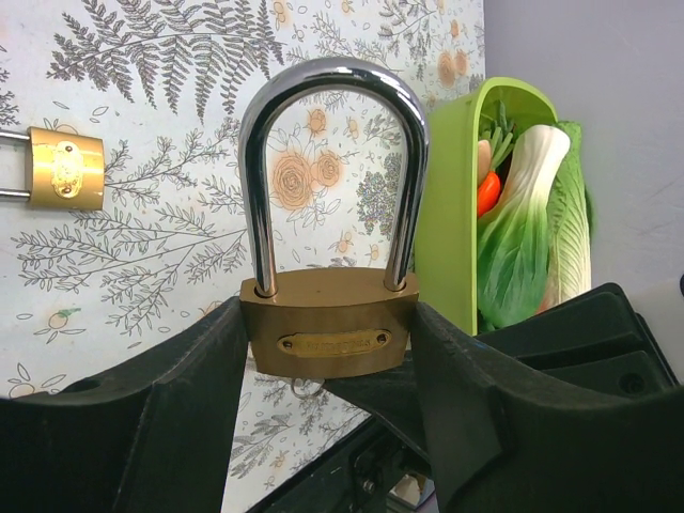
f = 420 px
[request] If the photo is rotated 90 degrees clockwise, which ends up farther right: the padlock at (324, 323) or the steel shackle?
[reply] The steel shackle.
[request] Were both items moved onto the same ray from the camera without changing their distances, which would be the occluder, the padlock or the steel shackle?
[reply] The steel shackle.
